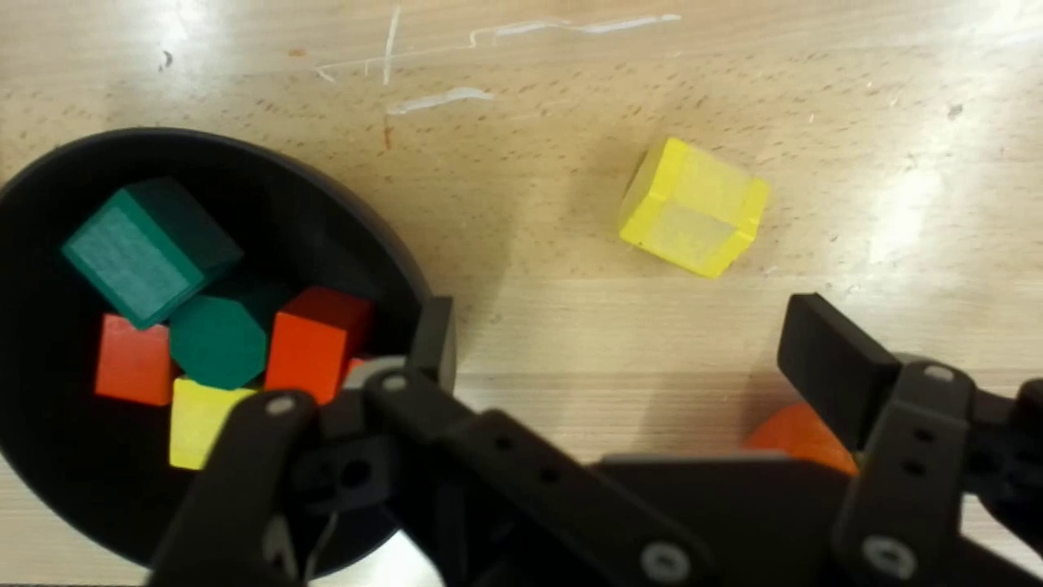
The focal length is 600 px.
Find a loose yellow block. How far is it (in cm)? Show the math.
Position in the image: (693, 209)
Edges: (666, 261), (718, 159)
Apparent span = √((718 - 666)² + (261 - 159)²) = 114 px
True span ≈ 3.9 cm
Depth = focal length × true span / apparent span = 600 × 3.9 / 114 = 20.5 cm
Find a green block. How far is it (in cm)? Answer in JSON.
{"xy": [135, 252], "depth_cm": 20.9}
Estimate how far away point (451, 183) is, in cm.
24.4
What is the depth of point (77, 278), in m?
0.225
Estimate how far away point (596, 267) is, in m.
0.252
